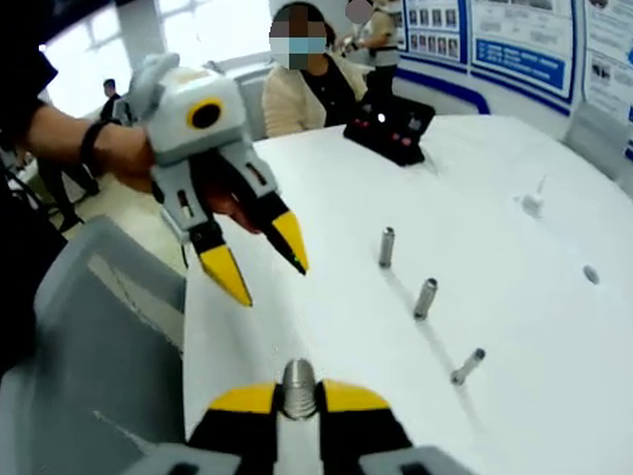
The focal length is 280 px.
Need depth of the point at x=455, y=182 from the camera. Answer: 49.2 centimeters
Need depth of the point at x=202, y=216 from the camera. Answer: 18.9 centimeters
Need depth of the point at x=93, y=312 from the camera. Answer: 22.6 centimeters
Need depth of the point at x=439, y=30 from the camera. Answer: 218.7 centimeters
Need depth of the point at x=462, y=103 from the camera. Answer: 242.4 centimeters
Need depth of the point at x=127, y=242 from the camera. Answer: 29.3 centimeters
